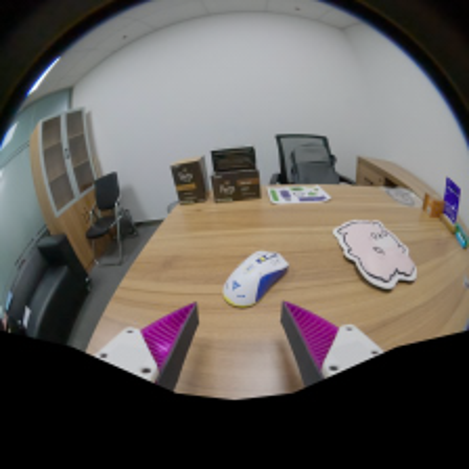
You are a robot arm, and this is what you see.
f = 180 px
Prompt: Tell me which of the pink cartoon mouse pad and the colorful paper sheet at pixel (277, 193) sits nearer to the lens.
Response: The pink cartoon mouse pad.

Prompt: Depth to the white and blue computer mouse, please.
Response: 10.6 inches.

